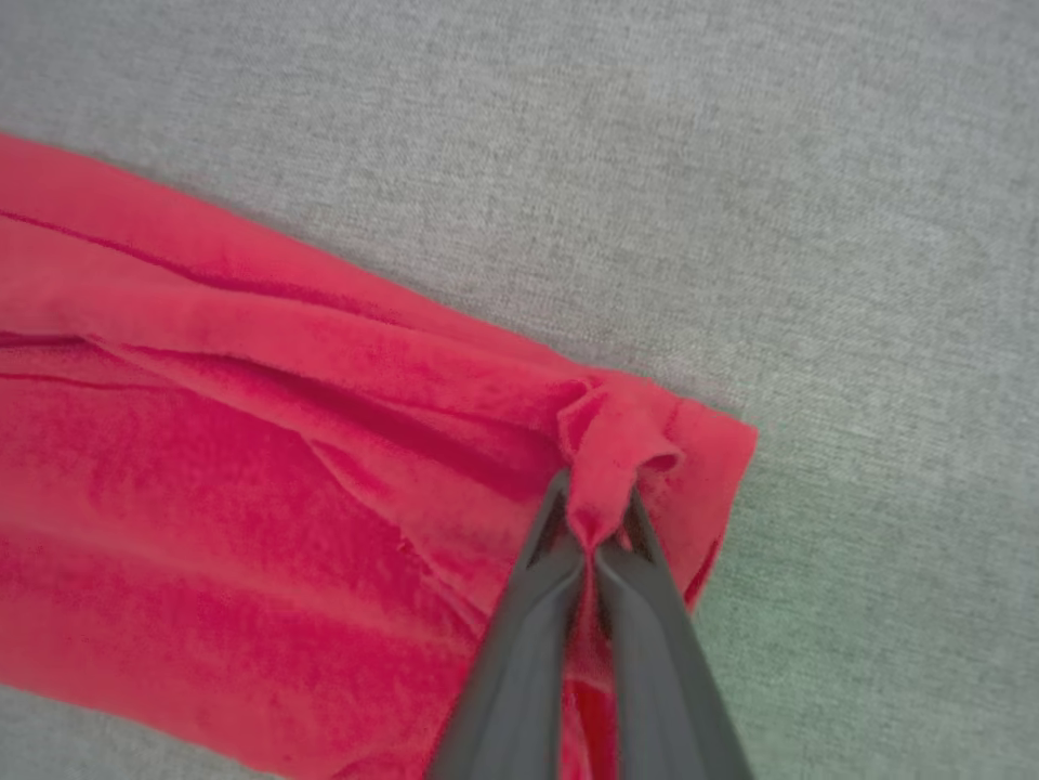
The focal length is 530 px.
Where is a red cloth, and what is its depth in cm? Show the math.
Position in the image: (228, 451)
Opposite edges: (168, 731), (327, 254)
Span in the image = √((327 - 168)² + (731 - 254)²) = 503 px
Actual span ≈ 11.9 cm
Distance from the camera = focal length × actual span / span in the image = 530 × 11.9 / 503 = 12.5 cm
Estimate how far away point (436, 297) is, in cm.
13.0
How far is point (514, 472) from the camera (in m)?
0.12
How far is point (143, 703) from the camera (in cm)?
12.3
